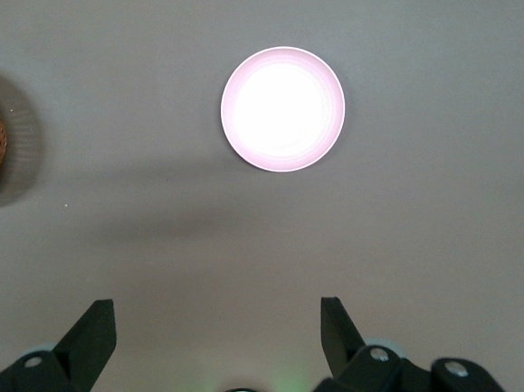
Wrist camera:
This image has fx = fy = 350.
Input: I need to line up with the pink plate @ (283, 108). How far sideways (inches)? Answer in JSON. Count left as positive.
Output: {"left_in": -3.3}
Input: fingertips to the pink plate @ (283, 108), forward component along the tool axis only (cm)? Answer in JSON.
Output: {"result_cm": 42.1}
